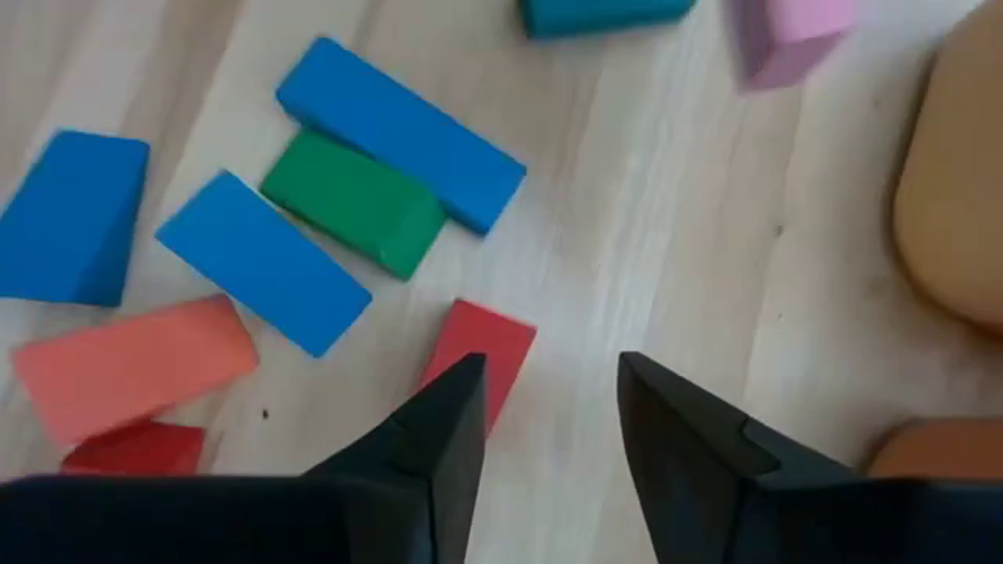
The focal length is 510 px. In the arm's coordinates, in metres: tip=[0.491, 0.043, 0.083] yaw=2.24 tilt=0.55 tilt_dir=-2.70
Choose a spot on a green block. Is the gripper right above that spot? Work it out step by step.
Green block: pixel (353, 199)
Where the gripper would land: (511, 370)
Error right in the picture ≈ -0.055 m
Error up in the picture ≈ 0.058 m
Picture right, in the arm's axes = (cos(yaw), sin(yaw)) = (cos(2.24), sin(2.24)) = (-0.620, 0.784)
Picture up, in the arm's axes = (-sin(yaw), cos(yaw)) = (-0.784, -0.620)
Move = error right · picture right + error up · picture up = -0.055 · (-0.620, 0.784) + 0.058 · (-0.784, -0.620) = (-0.011, -0.079) m
Goal = tip + move = (0.491, 0.043) + (-0.011, -0.079) = (0.480, -0.036) m
Length of the move = √((-0.011)² + (-0.079)²) = 0.080 m
Lined up (within 0.02 m)? 0.080 ≥ 0.02, so no
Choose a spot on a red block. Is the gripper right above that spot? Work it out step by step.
Red block: pixel (488, 334)
Where the gripper would land: (511, 370)
Error right in the picture ≈ -0.008 m
Error up in the picture ≈ 0.013 m
Picture right, in the arm's axes = (cos(yaw), sin(yaw)) = (cos(2.24), sin(2.24)) = (-0.620, 0.784)
Picture up, in the arm's axes = (-sin(yaw), cos(yaw)) = (-0.784, -0.620)
Move = error right · picture right + error up · picture up = -0.008 · (-0.620, 0.784) + 0.013 · (-0.784, -0.620) = (-0.005, -0.014) m
Goal = tip + move = (0.491, 0.043) + (-0.005, -0.014) = (0.486, 0.029) m
Length of the move = √((-0.005)² + (-0.014)²) = 0.015 m
Lined up (within 0.02 m)? 0.015 < 0.02, so yes
